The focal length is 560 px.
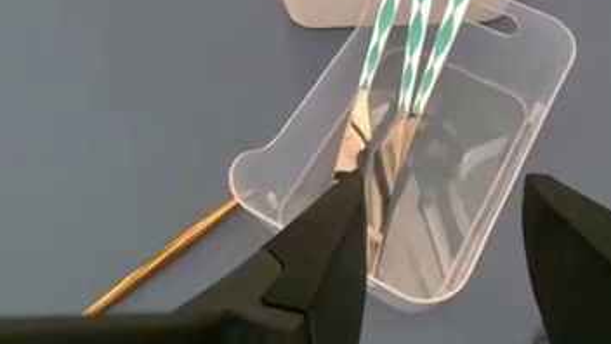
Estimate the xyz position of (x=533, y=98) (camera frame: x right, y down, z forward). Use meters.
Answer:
(0.162, -0.052, 0.379)

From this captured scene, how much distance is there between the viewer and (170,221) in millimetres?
392

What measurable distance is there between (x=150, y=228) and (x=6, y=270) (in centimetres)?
9.2

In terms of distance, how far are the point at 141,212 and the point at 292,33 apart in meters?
0.174

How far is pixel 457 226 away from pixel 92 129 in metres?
0.269

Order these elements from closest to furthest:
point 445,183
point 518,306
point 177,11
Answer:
point 518,306 → point 445,183 → point 177,11

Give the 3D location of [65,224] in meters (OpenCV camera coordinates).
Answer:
(-0.156, 0.034, 0.402)

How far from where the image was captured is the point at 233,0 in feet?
1.527

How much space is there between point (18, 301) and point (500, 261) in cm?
30.2

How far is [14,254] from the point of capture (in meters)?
0.398

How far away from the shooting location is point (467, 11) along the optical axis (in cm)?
33.7

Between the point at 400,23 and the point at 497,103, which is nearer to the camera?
the point at 400,23

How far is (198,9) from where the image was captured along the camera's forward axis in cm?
46.6

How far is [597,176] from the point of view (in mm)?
362

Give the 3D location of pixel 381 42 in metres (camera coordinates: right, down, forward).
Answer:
(0.049, -0.083, 0.352)

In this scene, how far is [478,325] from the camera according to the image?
33.6 centimetres

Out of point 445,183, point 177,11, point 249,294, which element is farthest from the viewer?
point 177,11

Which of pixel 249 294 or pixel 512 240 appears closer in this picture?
pixel 249 294

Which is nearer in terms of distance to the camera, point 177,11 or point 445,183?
point 445,183

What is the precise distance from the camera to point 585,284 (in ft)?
0.243

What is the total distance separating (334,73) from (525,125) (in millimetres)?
141

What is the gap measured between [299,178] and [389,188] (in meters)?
0.063

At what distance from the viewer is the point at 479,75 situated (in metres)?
0.404
